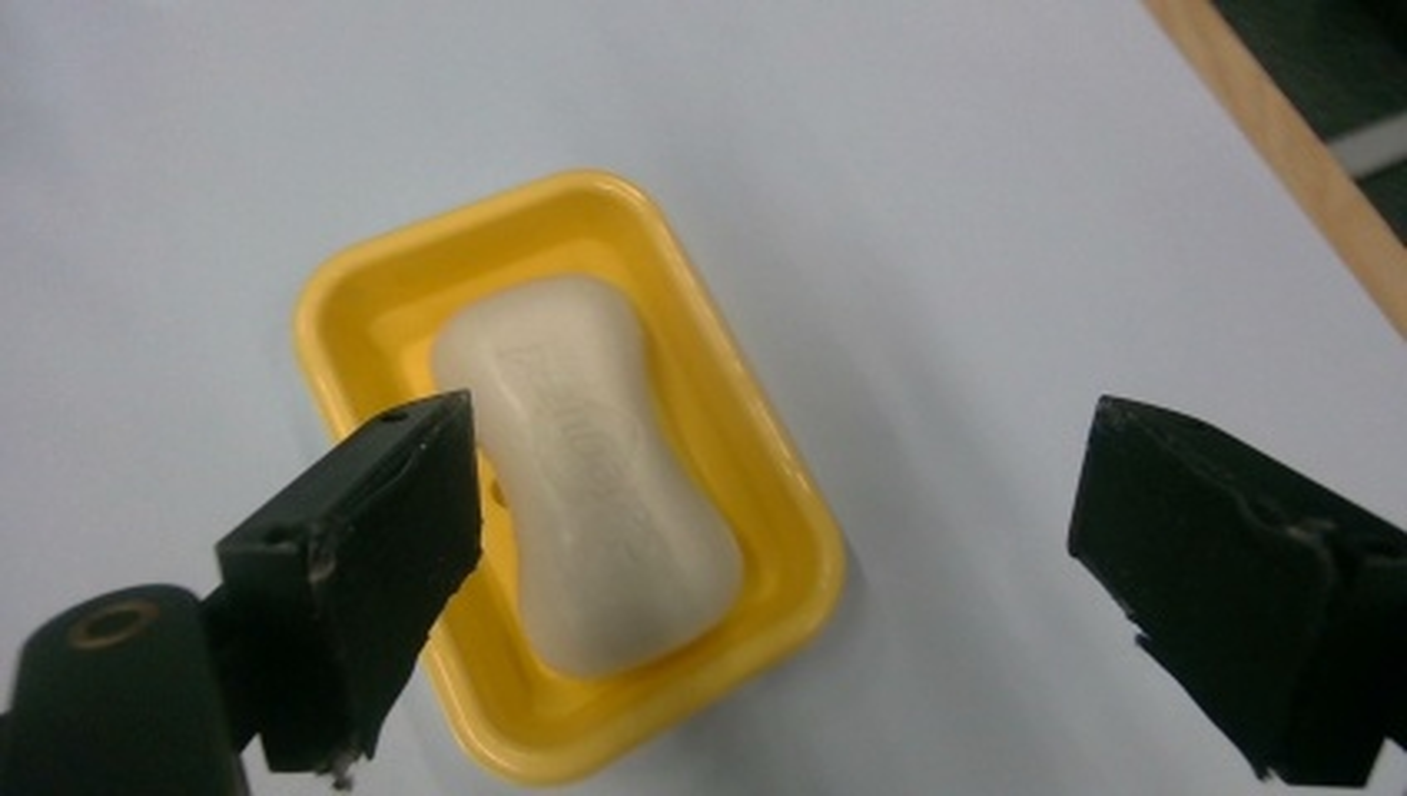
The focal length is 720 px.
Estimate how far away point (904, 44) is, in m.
0.27
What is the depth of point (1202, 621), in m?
0.07
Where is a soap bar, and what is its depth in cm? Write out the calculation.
Location: (628, 548)
Endpoints: (526, 287), (654, 657)
Apparent size = √((654 − 526)² + (657 − 287)²) = 392 px
True size ≈ 8.8 cm
Depth = focal length × true size ÷ apparent size = 720 × 8.8 ÷ 392 = 16.2 cm
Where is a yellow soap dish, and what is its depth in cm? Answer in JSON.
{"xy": [545, 724], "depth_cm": 15.3}
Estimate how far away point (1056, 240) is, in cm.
25.1
